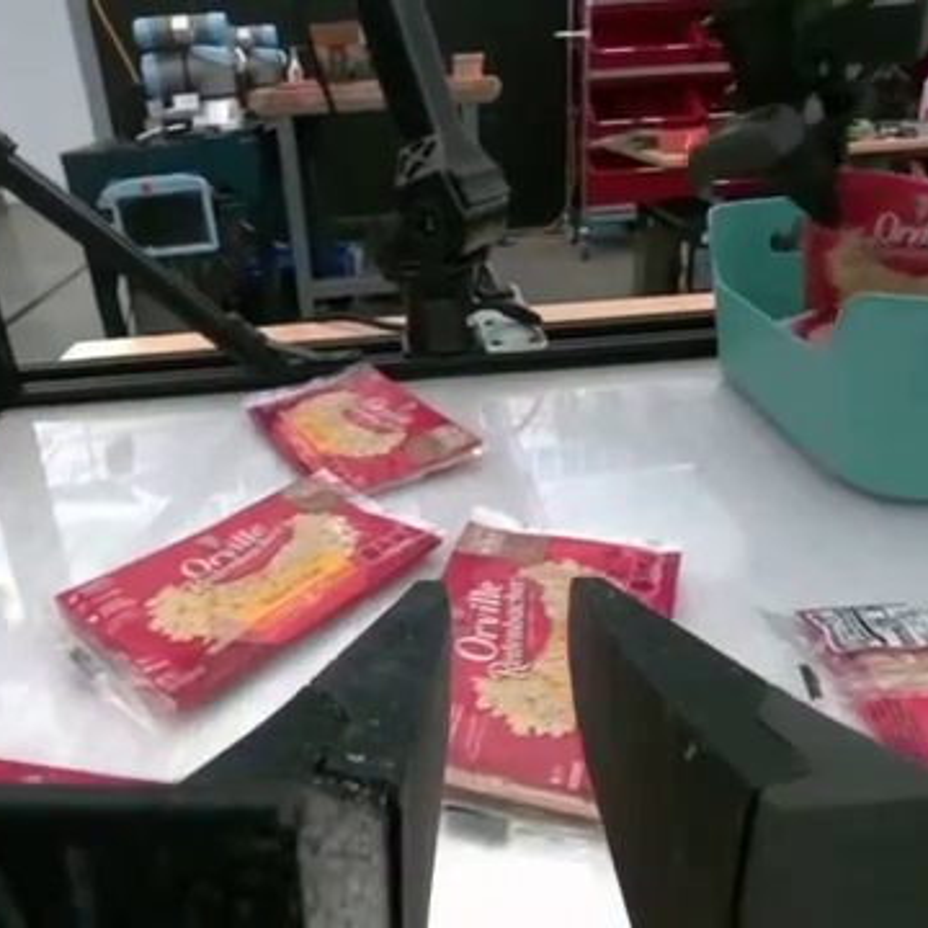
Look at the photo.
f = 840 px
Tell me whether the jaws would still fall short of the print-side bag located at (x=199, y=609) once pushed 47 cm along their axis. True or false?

false

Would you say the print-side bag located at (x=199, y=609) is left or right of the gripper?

left

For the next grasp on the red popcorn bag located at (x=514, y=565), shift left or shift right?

right

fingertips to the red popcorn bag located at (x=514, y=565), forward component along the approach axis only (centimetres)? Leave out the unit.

25.8

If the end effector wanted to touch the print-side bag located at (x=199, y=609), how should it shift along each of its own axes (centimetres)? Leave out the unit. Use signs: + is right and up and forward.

(-11.3, -13.8, 23.8)

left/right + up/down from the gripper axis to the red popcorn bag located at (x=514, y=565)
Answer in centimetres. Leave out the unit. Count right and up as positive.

(3.1, -12.6)

